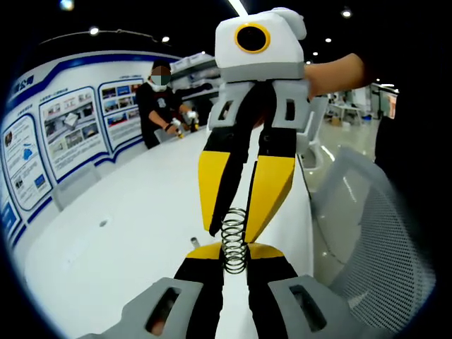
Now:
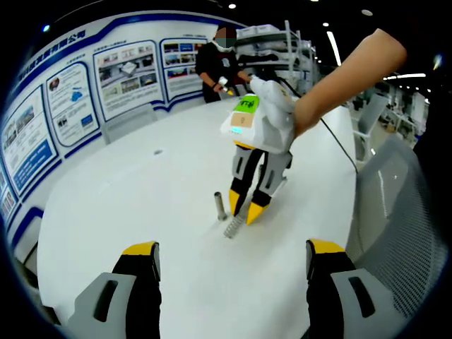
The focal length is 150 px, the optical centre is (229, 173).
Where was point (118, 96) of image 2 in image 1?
[64, 152]
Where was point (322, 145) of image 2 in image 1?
hidden
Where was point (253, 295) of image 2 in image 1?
out of view
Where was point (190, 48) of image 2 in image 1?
[127, 91]
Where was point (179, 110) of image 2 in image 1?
[124, 159]
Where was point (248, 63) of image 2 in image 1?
[184, 97]
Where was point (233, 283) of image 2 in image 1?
out of view
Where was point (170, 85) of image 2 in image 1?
[112, 134]
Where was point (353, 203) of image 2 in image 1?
[312, 239]
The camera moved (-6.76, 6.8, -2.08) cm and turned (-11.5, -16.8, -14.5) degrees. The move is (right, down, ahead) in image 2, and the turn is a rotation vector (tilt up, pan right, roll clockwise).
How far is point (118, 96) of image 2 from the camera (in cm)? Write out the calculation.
Match in image 1: (64, 152)
Lens distortion: too large to triangulate
Estimated depth ≈ 140.6 cm
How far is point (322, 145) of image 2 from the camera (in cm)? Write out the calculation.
Match in image 1: hidden, so can't triangulate
Estimated depth ≈ 44.4 cm
